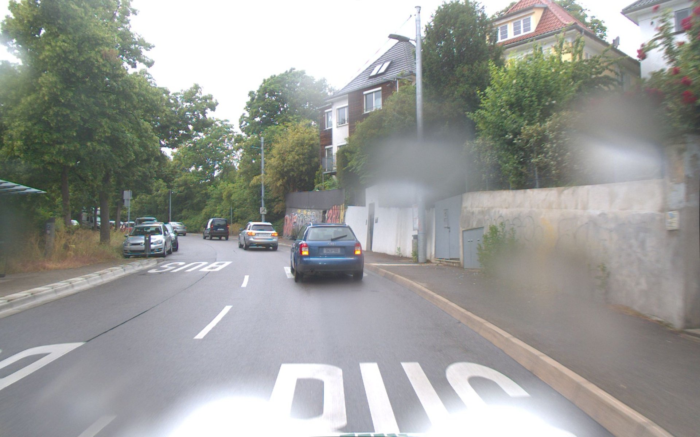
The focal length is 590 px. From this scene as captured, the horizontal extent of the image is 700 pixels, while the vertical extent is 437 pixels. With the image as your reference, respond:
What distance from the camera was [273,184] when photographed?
49224 millimetres

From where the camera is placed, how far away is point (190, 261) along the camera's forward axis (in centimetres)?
2222

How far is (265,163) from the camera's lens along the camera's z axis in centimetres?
5553

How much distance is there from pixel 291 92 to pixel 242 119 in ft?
21.6

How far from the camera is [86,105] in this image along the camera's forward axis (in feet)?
68.0

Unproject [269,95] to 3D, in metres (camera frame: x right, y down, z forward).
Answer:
(-9.43, -12.45, 64.28)

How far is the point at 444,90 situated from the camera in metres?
20.7

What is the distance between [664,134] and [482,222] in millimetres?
7692

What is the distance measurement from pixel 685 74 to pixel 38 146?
63.9 feet

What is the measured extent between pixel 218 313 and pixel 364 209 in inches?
832

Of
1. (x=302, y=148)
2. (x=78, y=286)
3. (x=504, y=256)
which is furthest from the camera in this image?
(x=302, y=148)

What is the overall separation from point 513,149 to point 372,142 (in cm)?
989

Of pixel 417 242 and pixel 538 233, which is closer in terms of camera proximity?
pixel 538 233

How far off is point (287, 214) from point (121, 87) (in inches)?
1100

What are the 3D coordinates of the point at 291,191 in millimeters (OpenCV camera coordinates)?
(-5320, -1889, 48646)

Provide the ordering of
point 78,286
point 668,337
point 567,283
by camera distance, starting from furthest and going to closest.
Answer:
point 78,286 > point 567,283 > point 668,337

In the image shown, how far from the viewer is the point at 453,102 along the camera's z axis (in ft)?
67.1

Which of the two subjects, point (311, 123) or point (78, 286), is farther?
point (311, 123)

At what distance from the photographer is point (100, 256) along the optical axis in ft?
75.6

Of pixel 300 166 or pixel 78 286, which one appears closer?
pixel 78 286

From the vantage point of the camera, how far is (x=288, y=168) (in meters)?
48.1

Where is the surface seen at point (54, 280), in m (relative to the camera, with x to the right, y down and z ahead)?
(-7.56, 1.57, 14.78)

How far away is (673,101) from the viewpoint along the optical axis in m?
7.78
